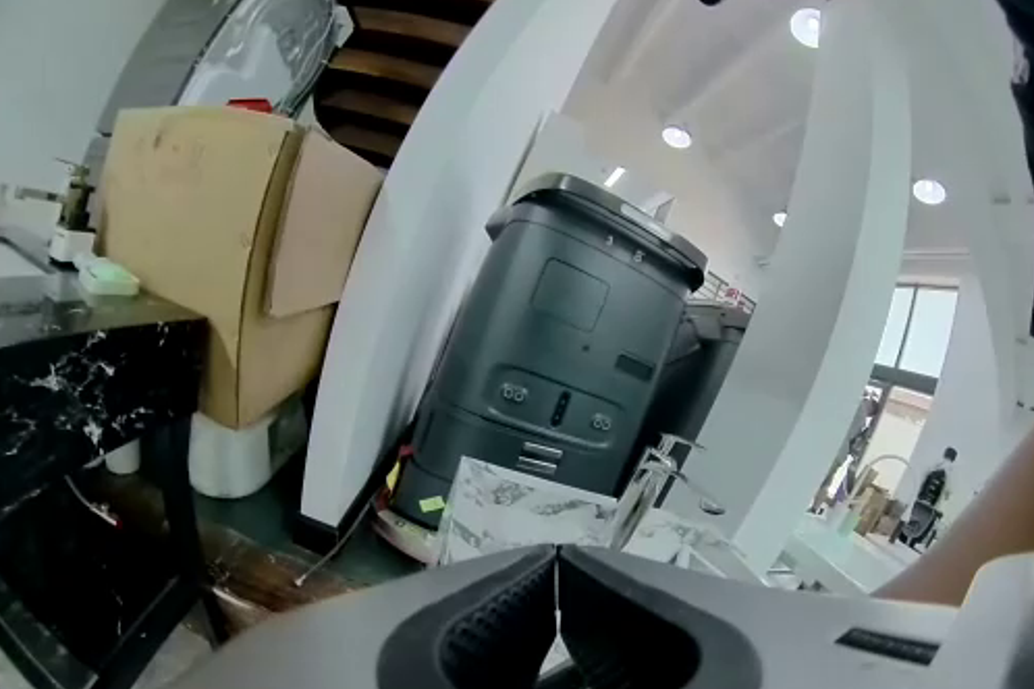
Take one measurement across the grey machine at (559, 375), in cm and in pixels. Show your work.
Real size: about 53.8 cm
Edges: (447, 336), (649, 407)
Size in the image = sqrt((649 - 447)^2 + (407 - 336)^2) = 214 px
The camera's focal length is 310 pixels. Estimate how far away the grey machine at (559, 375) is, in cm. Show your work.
Depth = focal length * real size / size in the image = 310 * 53.8 / 214 = 77.9 cm
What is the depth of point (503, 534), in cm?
34.0
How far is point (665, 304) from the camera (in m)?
0.75
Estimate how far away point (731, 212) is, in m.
4.45
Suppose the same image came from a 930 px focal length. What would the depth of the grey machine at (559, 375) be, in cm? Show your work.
Depth = focal length * real size / size in the image = 930 * 53.8 / 214 = 233.8 cm
